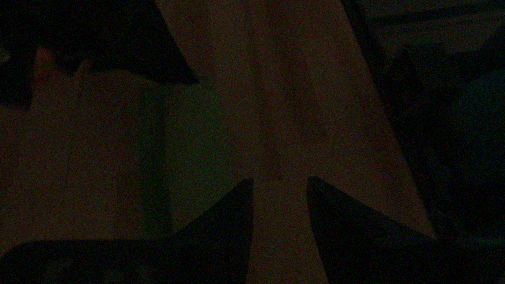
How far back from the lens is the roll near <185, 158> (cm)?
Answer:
About 19.1 centimeters
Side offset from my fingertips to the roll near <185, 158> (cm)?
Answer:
Left 6.2 centimeters
